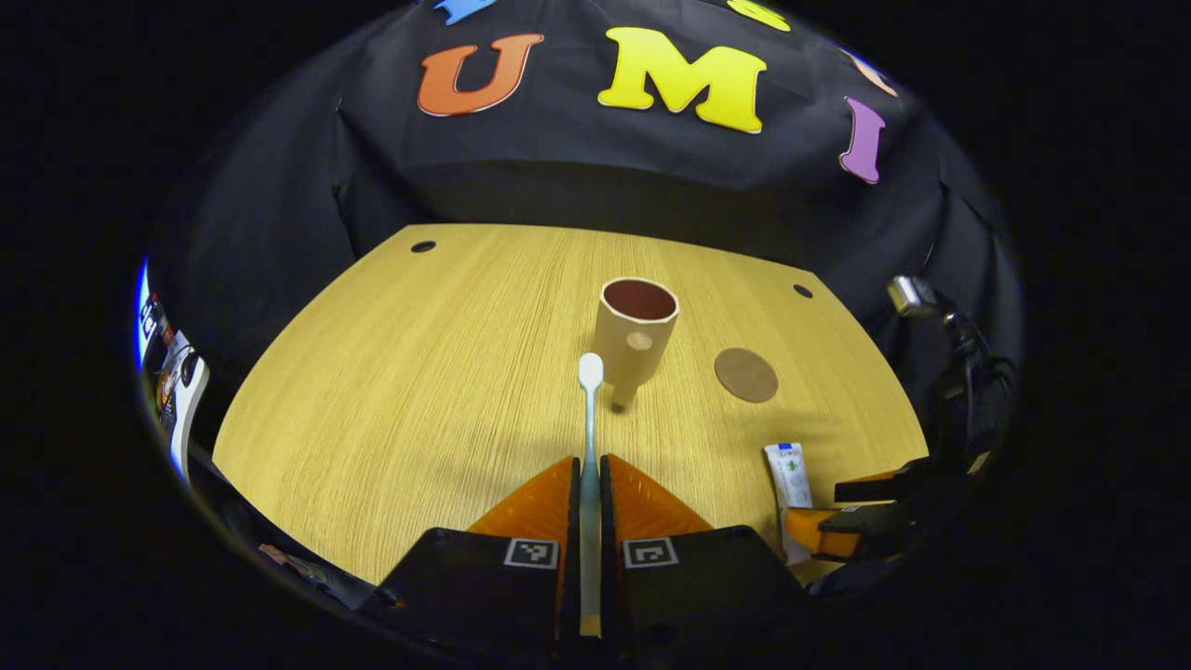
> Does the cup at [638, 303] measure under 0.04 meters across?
no
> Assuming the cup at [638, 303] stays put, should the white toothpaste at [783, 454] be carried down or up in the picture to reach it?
up
